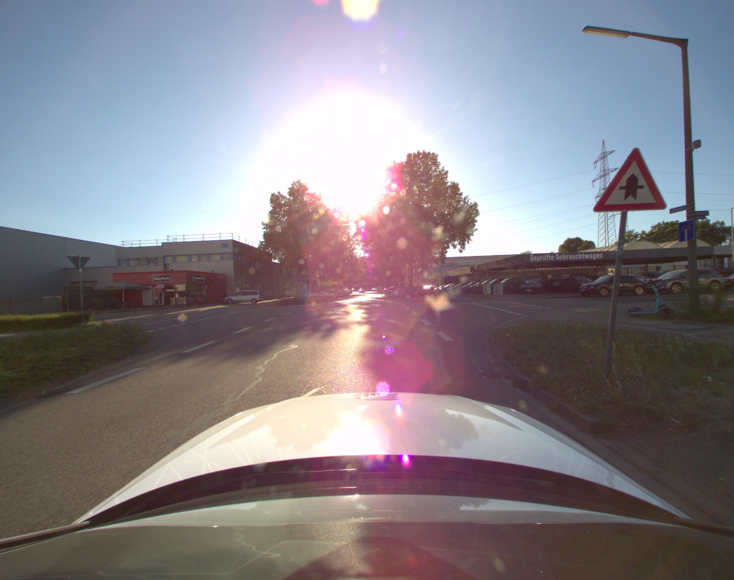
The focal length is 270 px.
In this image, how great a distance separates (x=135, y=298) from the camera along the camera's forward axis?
2979 centimetres

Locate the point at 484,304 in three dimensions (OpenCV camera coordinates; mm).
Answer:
(7540, 1039, 18476)

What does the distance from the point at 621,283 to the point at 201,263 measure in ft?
149

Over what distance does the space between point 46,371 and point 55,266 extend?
52048 millimetres

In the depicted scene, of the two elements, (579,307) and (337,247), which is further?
(337,247)

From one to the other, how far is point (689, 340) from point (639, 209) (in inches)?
172

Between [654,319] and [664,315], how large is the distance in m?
0.30

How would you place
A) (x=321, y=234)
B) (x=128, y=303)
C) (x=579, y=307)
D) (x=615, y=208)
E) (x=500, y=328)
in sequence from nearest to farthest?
(x=615, y=208) → (x=500, y=328) → (x=579, y=307) → (x=128, y=303) → (x=321, y=234)

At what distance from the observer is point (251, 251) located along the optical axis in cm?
4381

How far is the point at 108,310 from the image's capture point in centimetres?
2722

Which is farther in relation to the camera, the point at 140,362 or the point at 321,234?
the point at 321,234

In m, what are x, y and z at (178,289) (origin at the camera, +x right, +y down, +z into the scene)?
(-24.22, 0.15, 34.35)

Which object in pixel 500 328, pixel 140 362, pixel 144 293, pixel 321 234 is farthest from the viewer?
pixel 321 234

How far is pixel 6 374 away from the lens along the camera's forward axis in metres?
4.77

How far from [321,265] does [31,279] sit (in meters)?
38.2

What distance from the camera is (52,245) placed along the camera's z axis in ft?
128

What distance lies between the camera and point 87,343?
7.01 m

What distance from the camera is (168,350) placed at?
7.95 meters

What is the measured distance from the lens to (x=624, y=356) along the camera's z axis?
4.51 metres

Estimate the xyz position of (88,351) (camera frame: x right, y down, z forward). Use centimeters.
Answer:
(-667, 147, 646)

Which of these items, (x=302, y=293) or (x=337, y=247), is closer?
(x=302, y=293)

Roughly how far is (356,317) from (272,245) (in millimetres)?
29982

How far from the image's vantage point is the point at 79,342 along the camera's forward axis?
23.7 feet
